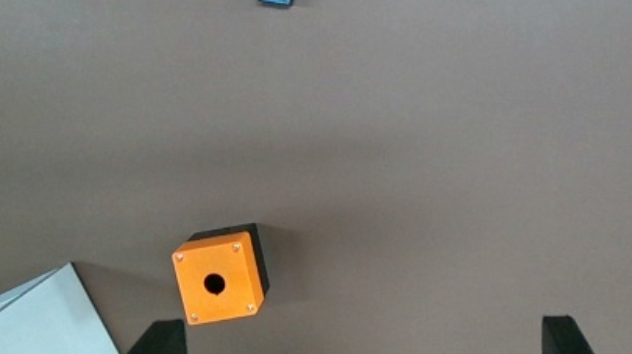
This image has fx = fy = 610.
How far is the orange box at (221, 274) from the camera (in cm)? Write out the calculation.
Physical span ≈ 9.1 cm
Edge pixels: (212, 231), (230, 318)
Span in the image = sqrt((230 - 212)^2 + (318 - 231)^2) = 89 px
Distance from the camera = focal length * physical span / span in the image = 610 * 9.1 / 89 = 62.4 cm
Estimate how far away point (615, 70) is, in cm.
64.6
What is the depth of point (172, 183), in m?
0.661
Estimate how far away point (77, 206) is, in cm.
66.4
